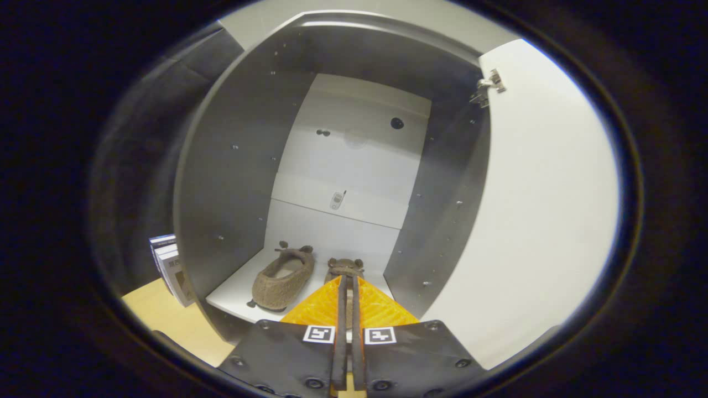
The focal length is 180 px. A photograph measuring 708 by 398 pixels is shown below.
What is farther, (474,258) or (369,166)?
(369,166)

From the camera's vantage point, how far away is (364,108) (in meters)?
0.426

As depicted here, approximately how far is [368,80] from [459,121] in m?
0.323

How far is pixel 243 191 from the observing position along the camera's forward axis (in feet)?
0.920

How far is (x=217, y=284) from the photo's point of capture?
0.212 m

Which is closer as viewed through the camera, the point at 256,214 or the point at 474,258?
the point at 474,258

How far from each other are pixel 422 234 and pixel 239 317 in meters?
0.364

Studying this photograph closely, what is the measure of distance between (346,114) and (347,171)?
18.3cm

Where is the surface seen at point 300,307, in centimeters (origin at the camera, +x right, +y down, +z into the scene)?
(-3.6, 7.1, 9.0)

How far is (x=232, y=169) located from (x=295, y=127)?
0.821 ft

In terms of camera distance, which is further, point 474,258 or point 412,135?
point 412,135

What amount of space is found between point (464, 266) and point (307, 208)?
36.8 cm

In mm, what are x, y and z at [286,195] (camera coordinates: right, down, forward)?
(-179, -31, 426)

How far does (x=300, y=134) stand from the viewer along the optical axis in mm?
414

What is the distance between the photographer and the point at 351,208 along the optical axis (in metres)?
0.445

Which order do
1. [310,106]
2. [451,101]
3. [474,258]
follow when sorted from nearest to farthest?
[474,258], [451,101], [310,106]

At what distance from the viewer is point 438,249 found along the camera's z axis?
257mm

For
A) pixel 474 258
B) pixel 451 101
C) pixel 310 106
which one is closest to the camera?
pixel 474 258

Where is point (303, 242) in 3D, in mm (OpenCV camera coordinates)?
(-143, 107, 446)

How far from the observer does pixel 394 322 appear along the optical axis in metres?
0.078

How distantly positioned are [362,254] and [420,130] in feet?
1.383

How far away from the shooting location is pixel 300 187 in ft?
1.406

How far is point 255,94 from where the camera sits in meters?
0.192
